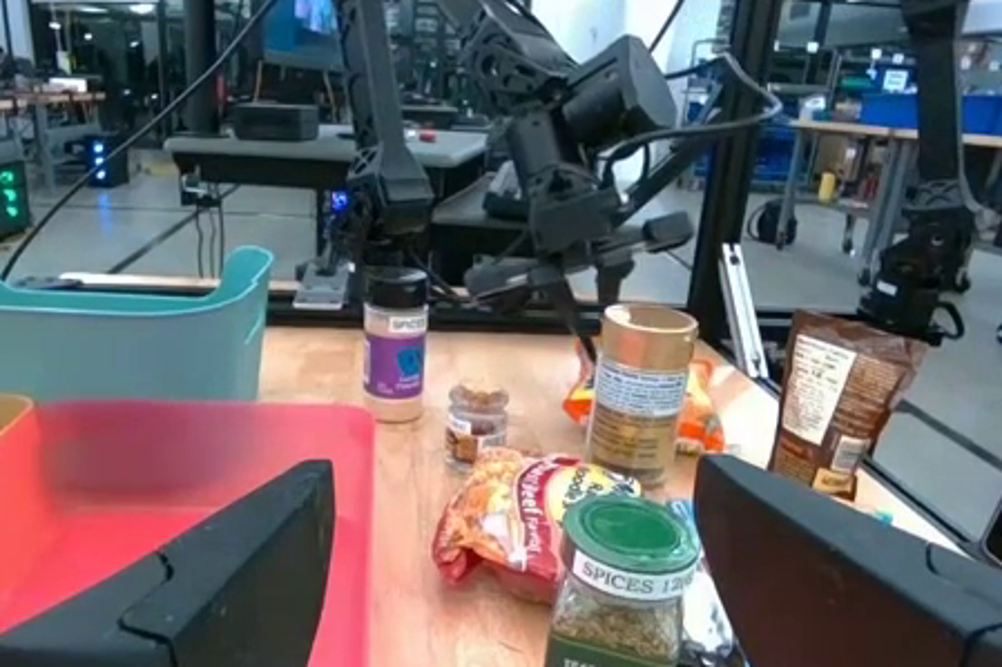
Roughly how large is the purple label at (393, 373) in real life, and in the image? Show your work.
Physical size ≈ 4.6 cm
Endpoints: (393, 337), (393, 398)
Size in pixels = 398 - 337 = 61 px
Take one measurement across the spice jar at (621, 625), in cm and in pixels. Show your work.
Physical size ≈ 3.9 cm
Endpoints: (552, 617), (679, 633)
Size in pixels = √((679 - 552)² + (633 - 617)²) = 128 px
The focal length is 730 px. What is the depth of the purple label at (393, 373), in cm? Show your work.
Depth = focal length × physical size / size in pixels = 730 × 4.6 / 61 = 55.0 cm
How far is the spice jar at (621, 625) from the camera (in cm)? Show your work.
Depth = focal length × physical size / size in pixels = 730 × 3.9 / 128 = 22.2 cm
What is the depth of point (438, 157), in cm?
111.9
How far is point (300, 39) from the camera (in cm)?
113.0
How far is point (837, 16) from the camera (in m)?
4.47
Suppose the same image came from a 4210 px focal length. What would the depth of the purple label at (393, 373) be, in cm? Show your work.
Depth = focal length × physical size / size in pixels = 4210 × 4.6 / 61 = 317.5 cm
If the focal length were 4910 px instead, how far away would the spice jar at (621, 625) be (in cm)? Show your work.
Depth = focal length × physical size / size in pixels = 4910 × 3.9 / 128 = 149.6 cm
